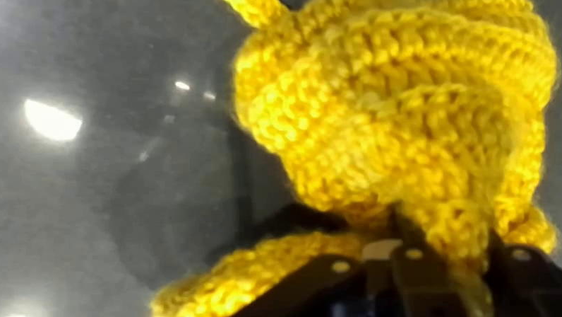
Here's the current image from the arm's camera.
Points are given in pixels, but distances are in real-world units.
A straight line from point x=27, y=286 to point x=267, y=73 would be 0.127 metres long.
A straight line from point x=422, y=215 to point x=549, y=281 would be 0.035 metres long.
A straight line from point x=354, y=114 to point x=231, y=71 would be 0.069 metres long.
The range from the camera to point x=267, y=73 is 0.162 metres.
From the viewpoint, point x=145, y=141 is farther than point x=549, y=281 by approximately 0.091 metres.
By my estimate, point x=27, y=286 is 0.209 metres from the camera.
The depth at point x=231, y=71 is 0.198 metres.
